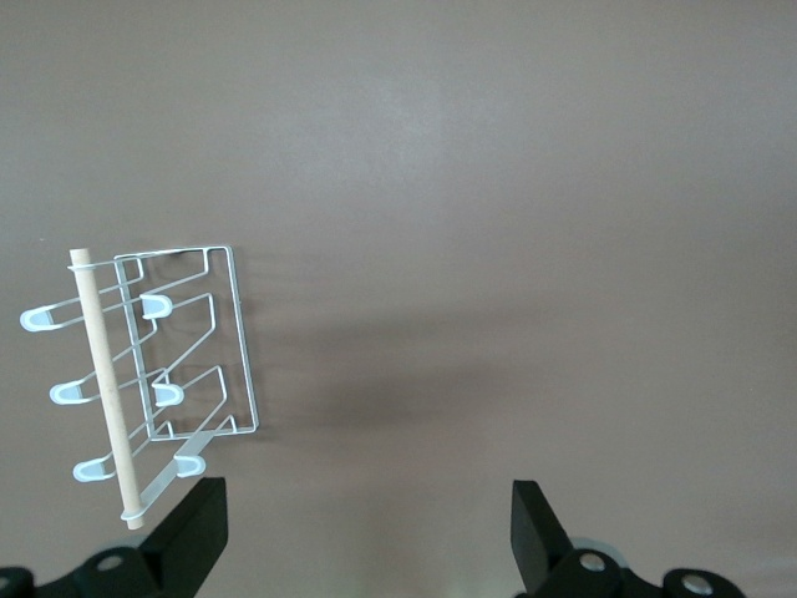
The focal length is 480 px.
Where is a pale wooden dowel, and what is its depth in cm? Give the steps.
Location: (84, 274)
Edge pixels: (79, 249), (135, 513)
Size in pixels = √((135 - 79)² + (513 - 249)²) = 270 px
True size ≈ 23.3 cm
Distance = focal length · true size / size in pixels = 480 · 23.3 / 270 = 41.4 cm
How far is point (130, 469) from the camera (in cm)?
42.1
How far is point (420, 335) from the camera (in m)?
0.579
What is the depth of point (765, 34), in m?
0.517
